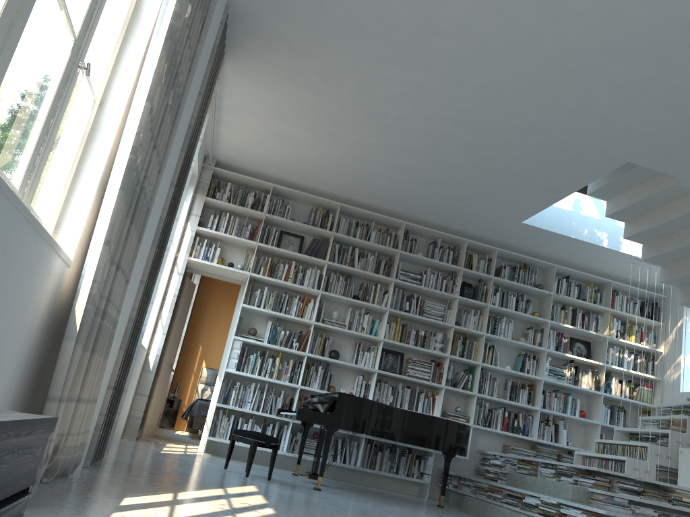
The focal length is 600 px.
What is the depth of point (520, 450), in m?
7.282
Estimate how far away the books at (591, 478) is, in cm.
531.0
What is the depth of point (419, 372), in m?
7.186
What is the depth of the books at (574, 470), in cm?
557.7
